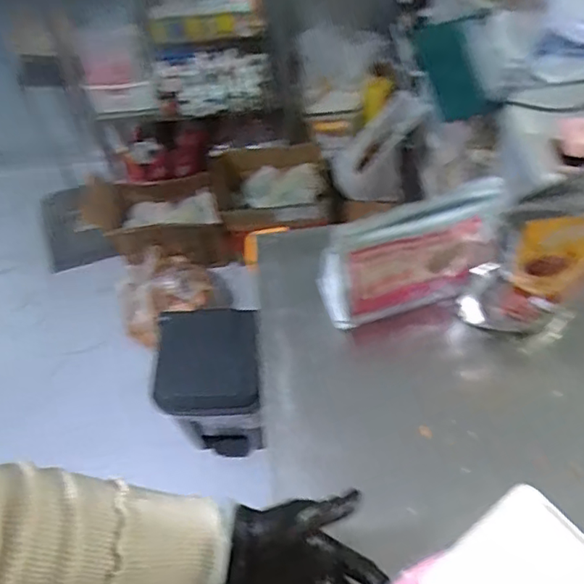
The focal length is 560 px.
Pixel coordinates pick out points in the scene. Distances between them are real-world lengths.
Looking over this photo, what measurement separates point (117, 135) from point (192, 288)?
2.103 ft

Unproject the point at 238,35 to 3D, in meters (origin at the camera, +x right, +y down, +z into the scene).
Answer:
(-0.140, -0.664, 1.463)

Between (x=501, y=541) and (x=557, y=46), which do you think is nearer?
(x=501, y=541)

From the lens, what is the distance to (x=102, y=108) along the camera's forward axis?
1.635 meters

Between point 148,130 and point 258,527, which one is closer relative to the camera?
point 258,527

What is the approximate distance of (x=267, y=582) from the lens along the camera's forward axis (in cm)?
47.3

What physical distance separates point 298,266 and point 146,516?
0.488 metres

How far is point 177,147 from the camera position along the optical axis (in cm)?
170.3

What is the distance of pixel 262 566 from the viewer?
1.546 ft

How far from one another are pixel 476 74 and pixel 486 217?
636 mm

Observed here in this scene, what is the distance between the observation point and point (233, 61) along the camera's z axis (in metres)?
1.449

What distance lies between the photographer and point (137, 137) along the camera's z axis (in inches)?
68.77

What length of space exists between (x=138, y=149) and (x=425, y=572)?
1.646 meters

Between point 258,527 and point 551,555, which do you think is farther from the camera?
point 258,527

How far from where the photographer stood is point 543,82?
3.388 ft

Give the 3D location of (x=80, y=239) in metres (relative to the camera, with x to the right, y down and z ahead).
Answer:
(-0.682, -0.169, 1.816)

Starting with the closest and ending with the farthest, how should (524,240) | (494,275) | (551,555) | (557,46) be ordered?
1. (551,555)
2. (524,240)
3. (494,275)
4. (557,46)

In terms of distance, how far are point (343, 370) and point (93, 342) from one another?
3.872ft

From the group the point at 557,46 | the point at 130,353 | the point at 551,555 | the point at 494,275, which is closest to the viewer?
the point at 551,555

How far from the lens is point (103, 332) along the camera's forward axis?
1.673 m

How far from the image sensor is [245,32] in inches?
57.81

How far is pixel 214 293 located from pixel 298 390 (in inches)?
31.78

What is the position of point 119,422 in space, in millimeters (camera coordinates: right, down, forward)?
(-521, 392, 1702)
